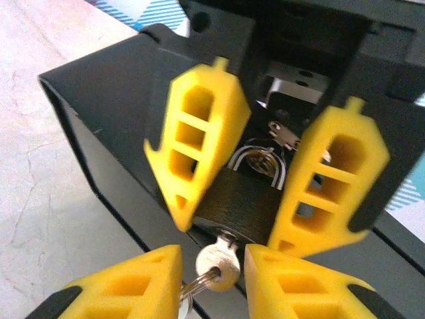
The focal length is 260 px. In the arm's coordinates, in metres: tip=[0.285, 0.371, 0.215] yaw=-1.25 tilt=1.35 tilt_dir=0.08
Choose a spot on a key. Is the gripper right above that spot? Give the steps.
Key: at (221, 262)
Where the gripper would land: (213, 258)
Error right in the image ≈ 0.004 m
Error up in the image ≈ 0.001 m
Image right, in the arm's axes = (cos(yaw), sin(yaw)) = (cos(-1.25), sin(-1.25)) = (0.315, -0.949)
Image up, in the arm's axes = (-sin(yaw), cos(yaw)) = (0.949, 0.315)
Move = error right * image right + error up * image up = 0.004 * (0.315, -0.949) + 0.001 * (0.949, 0.315) = (0.002, -0.003) m
Target = tip + move = (0.285, 0.371) + (0.002, -0.003) = (0.287, 0.368) m
Distance to move = sqrt(0.002^2 + (-0.003)^2) = 0.004 m
Lined up (within 0.02 m)? 0.004 < 0.02, so yes
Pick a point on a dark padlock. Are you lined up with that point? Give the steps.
Dark padlock: at (242, 199)
Where the gripper would land: (213, 258)
Error right in the image ≈ -0.001 m
Error up in the image ≈ 0.017 m
Image right, in the arm's axes = (cos(yaw), sin(yaw)) = (cos(-1.25), sin(-1.25)) = (0.315, -0.949)
Image up, in the arm's axes = (-sin(yaw), cos(yaw)) = (0.949, 0.315)
Move = error right * image right + error up * image up = -0.001 * (0.315, -0.949) + 0.017 * (0.949, 0.315) = (0.016, 0.006) m
Target = tip + move = (0.285, 0.371) + (0.016, 0.006) = (0.301, 0.377) m
Distance to move = sqrt(0.016^2 + 0.006^2) = 0.017 m
Lined up (within 0.02 m)? 0.017 < 0.02, so yes
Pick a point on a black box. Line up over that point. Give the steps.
Black box: at (106, 133)
Where the gripper would land: (213, 258)
Error right in the image ≈ -0.042 m
Error up in the image ≈ 0.059 m
Image right, in the arm's axes = (cos(yaw), sin(yaw)) = (cos(-1.25), sin(-1.25)) = (0.315, -0.949)
Image up, in the arm's axes = (-sin(yaw), cos(yaw)) = (0.949, 0.315)
Move = error right * image right + error up * image up = -0.042 * (0.315, -0.949) + 0.059 * (0.949, 0.315) = (0.043, 0.058) m
Target = tip + move = (0.285, 0.371) + (0.043, 0.058) = (0.328, 0.429) m
Distance to move = sqrt(0.043^2 + 0.058^2) = 0.072 m
Lined up already (within 0.02 m)? 0.072 >= 0.02, so no
